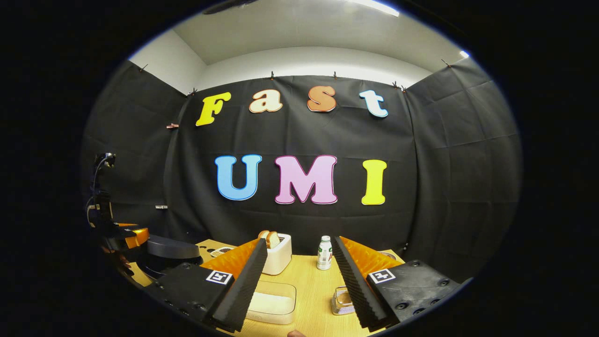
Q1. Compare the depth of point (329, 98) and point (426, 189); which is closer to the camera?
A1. point (426, 189)

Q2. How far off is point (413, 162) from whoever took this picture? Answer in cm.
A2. 89.7cm

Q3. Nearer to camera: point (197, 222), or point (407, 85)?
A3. point (197, 222)

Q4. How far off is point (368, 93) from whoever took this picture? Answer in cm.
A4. 105.9cm

